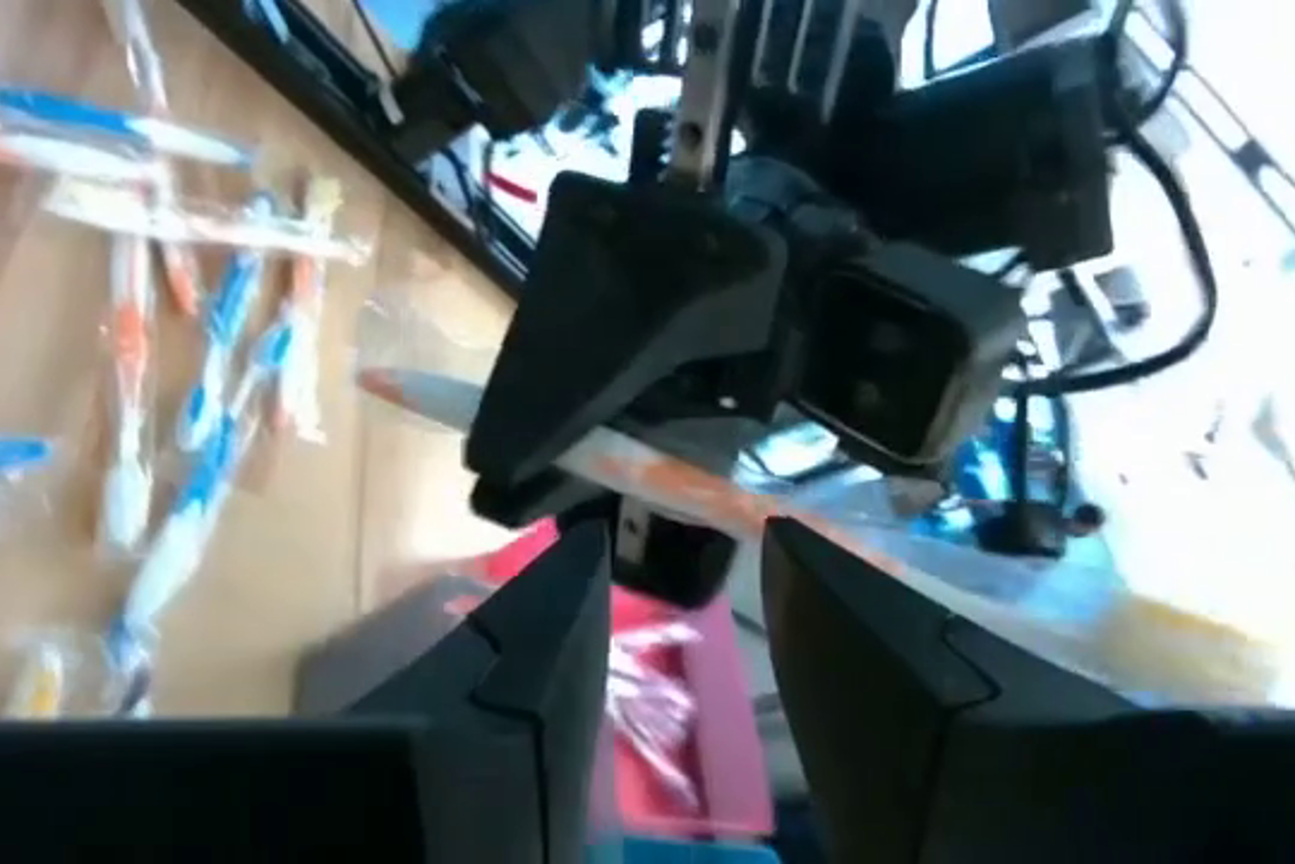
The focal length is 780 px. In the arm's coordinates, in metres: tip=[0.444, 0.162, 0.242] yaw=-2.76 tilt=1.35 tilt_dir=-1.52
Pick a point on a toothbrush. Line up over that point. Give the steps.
Toothbrush: pixel (130, 483)
Where the gripper would land: left of the picture
Offset right in the picture ≈ -0.007 m (measured parallel to the ground, though from here the point appears right of the landing spot)
Offset up in the picture ≈ 0.134 m
Picture right, in the arm's axes = (cos(yaw), sin(yaw)) = (cos(-2.76), sin(-2.76)) = (-0.928, -0.372)
Picture up, in the arm's axes = (-sin(yaw), cos(yaw)) = (0.372, -0.928)
Move = offset right × picture right + offset up × picture up = -0.007 × (-0.928, -0.372) + 0.134 × (0.372, -0.928) = (0.056, -0.122) m
New position = tip + move = (0.444, 0.162) + (0.056, -0.122) = (0.500, 0.040) m
Length of the move = √(0.056² + (-0.122)²) = 0.134 m
Lined up before moving (within 0.02 m)? 0.134 ≥ 0.02, so no
